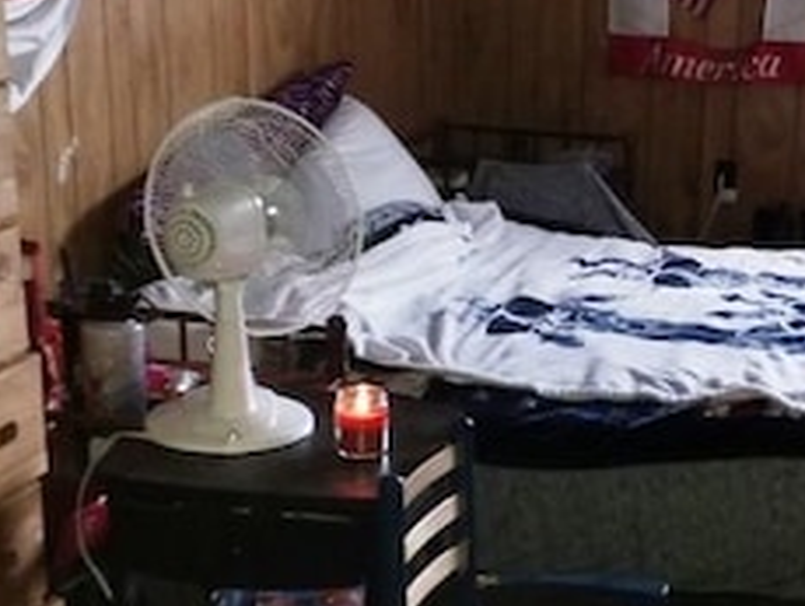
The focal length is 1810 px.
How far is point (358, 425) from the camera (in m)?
2.471
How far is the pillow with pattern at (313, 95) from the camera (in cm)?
430.5
